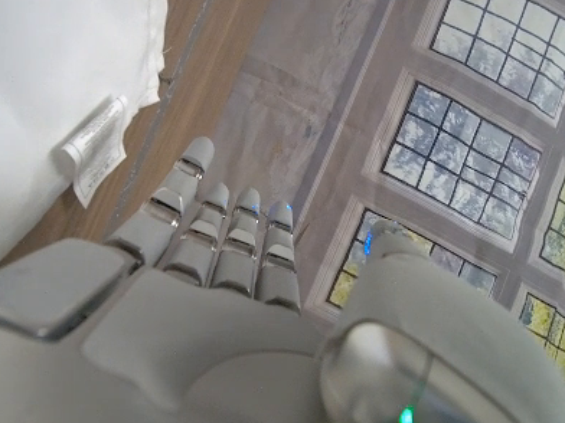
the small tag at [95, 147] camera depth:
7 inches
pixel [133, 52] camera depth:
8 inches
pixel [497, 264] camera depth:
23 inches
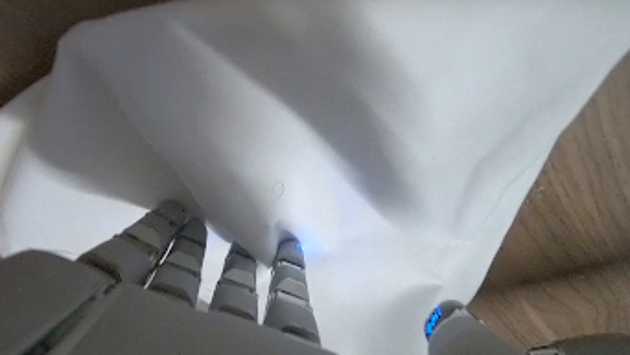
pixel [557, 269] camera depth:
11 inches
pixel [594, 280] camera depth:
11 inches
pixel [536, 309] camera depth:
12 inches
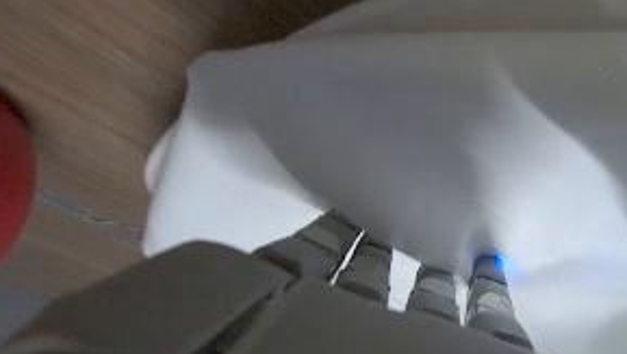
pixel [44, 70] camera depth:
6 inches
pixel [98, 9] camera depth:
5 inches
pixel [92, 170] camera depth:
8 inches
